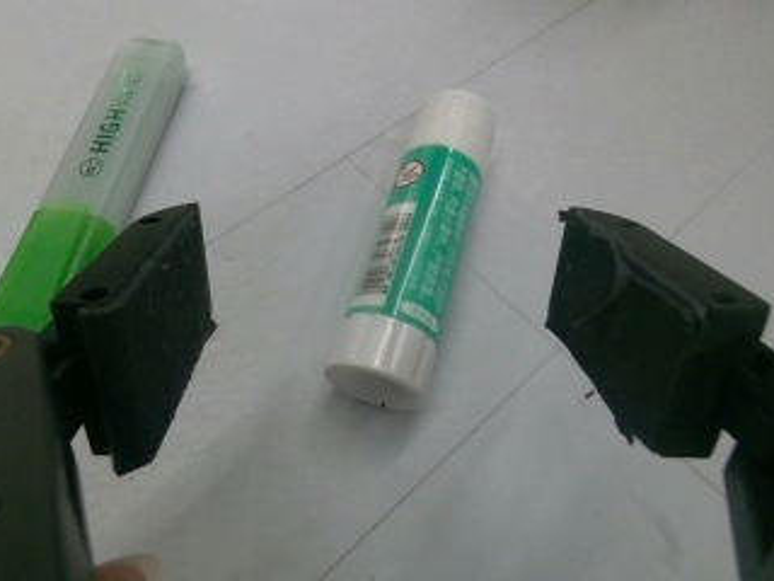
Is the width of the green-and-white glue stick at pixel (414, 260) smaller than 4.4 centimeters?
yes
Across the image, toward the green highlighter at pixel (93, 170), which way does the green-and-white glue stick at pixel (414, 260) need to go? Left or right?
left
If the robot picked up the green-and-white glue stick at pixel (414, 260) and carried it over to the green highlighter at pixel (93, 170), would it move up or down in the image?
up
